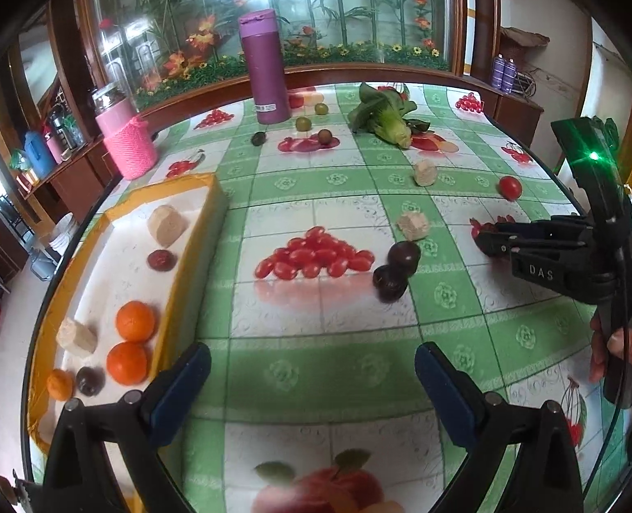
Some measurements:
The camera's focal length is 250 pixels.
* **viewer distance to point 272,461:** 11.0cm.
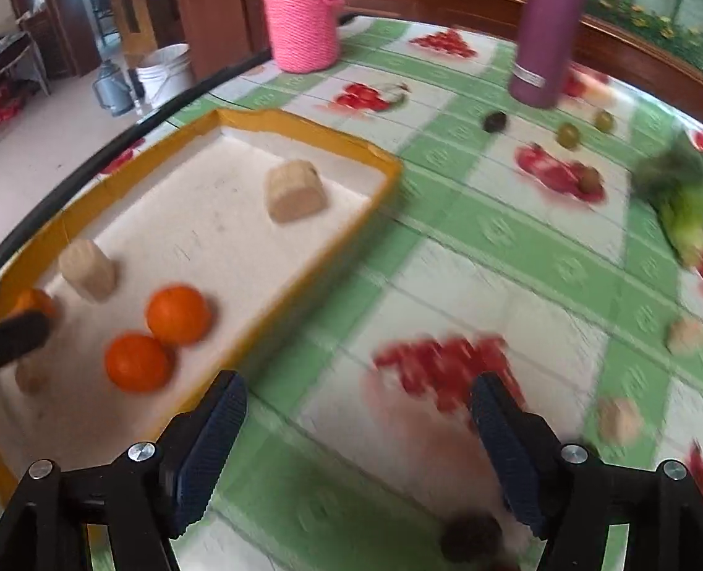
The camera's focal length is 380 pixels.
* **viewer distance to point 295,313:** 18.4cm.
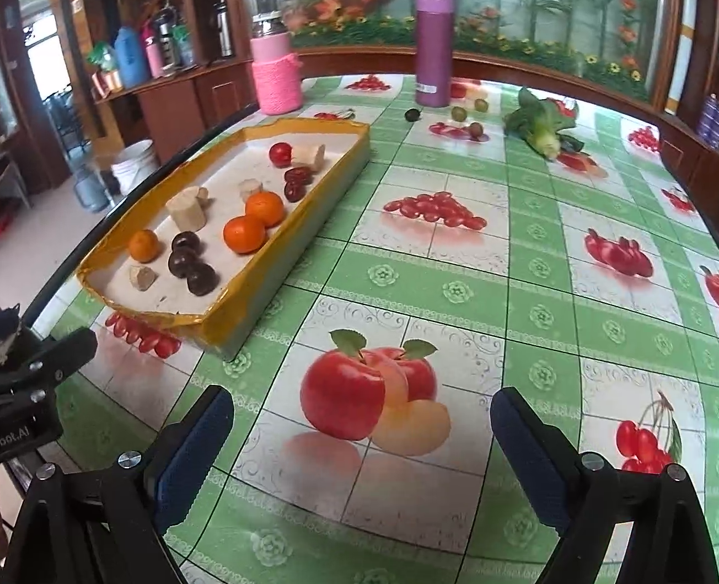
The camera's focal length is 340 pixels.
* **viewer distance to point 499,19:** 89.3cm.
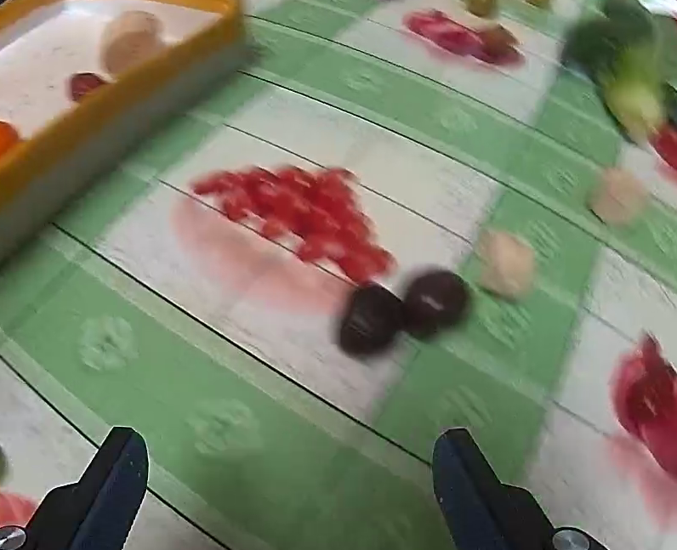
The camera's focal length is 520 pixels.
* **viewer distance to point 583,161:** 26.9cm.
